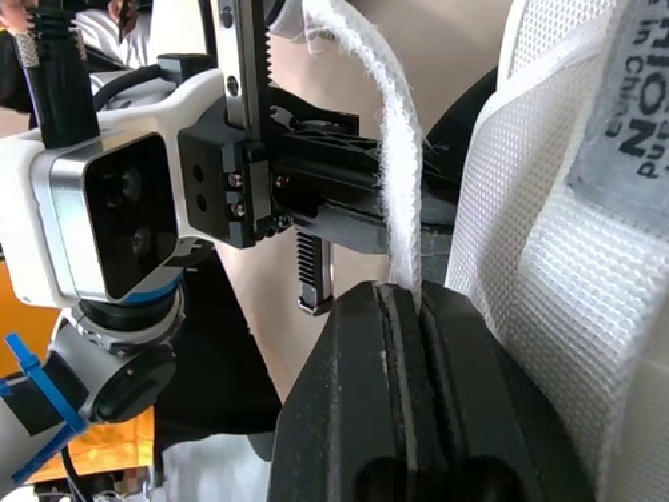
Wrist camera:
<question>Looking from the camera, how much further away is the point at [98, 269] than the point at [609, 309]?</question>
<answer>about 2.8 inches</answer>
<question>What distance separates the point at [207, 67] from the camera?</question>
<answer>about 8.1 inches</answer>
<question>In terms of depth, which comes first from the camera: the point at [485, 112] or the point at [441, 10]?</question>
<answer>the point at [485, 112]</answer>
<question>Could you estimate how far the point at [556, 451] is from the camera?</question>
<answer>about 2.3 inches</answer>
<question>What is the distance between the camera and the point at [470, 195]?</question>
<answer>about 4.3 inches</answer>
